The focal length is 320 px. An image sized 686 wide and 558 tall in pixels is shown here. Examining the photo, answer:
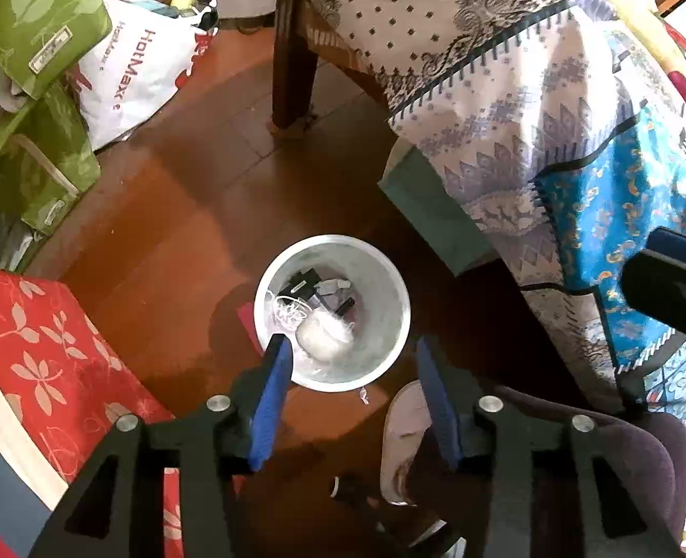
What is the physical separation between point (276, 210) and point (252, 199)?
5.0cm

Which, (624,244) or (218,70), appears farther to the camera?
(218,70)

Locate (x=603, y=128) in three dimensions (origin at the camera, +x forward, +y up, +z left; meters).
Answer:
(0.163, 0.111, -0.197)

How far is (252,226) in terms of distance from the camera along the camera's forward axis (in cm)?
55.5

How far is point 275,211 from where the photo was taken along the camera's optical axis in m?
0.57

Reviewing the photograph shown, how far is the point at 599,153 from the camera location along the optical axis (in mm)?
174

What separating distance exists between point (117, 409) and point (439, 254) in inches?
24.40

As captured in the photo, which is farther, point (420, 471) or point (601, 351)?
point (420, 471)

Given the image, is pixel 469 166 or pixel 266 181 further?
pixel 266 181

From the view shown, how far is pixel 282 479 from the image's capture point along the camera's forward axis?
50.6 centimetres

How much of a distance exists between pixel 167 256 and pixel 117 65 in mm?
384

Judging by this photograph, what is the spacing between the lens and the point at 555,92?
0.16m

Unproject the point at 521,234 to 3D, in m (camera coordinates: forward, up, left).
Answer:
(0.257, 0.039, -0.161)

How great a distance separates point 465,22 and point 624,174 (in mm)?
176

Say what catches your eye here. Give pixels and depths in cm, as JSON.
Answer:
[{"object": "bin", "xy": [396, 300], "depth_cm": 39.9}]

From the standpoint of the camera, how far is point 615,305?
22.2 cm

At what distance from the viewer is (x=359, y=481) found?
522 millimetres

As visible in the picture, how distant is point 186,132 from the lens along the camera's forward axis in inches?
21.52
